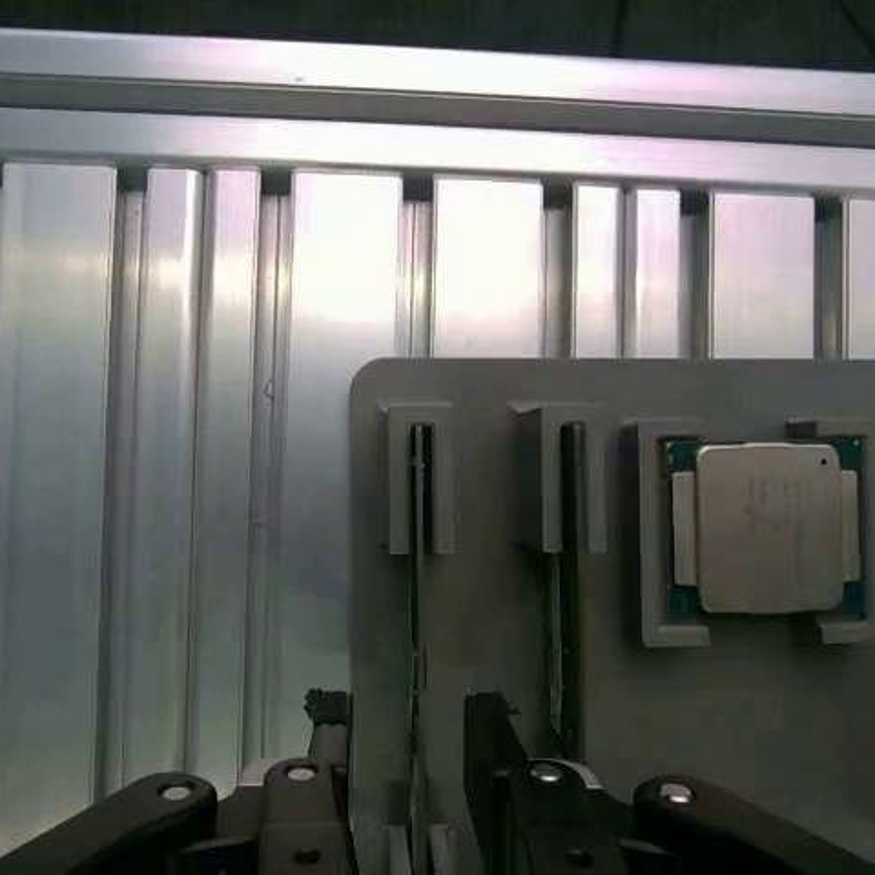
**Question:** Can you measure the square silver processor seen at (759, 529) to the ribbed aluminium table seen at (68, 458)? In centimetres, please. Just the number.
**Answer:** 18.2

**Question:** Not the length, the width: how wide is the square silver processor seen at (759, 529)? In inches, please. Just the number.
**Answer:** 1.5

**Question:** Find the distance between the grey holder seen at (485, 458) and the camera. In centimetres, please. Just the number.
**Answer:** 19.2

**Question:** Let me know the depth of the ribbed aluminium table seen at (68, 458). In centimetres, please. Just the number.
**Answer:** 19.6

